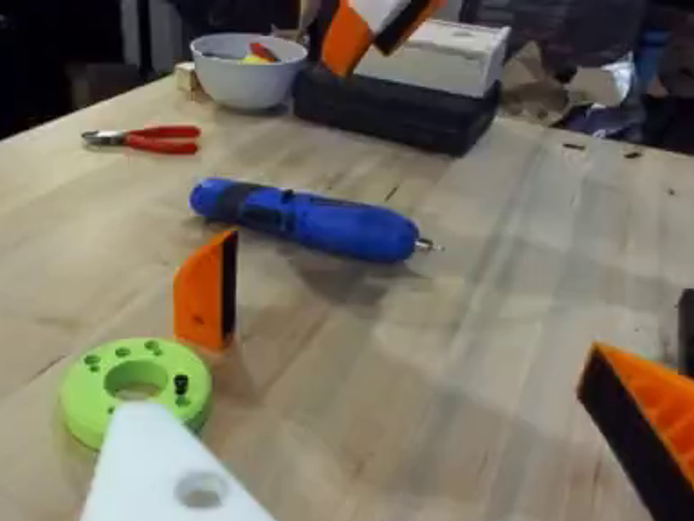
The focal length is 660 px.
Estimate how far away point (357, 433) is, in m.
0.399
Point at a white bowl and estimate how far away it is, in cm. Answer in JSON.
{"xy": [242, 63], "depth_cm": 79.0}
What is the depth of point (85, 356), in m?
0.409
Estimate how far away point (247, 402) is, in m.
0.414
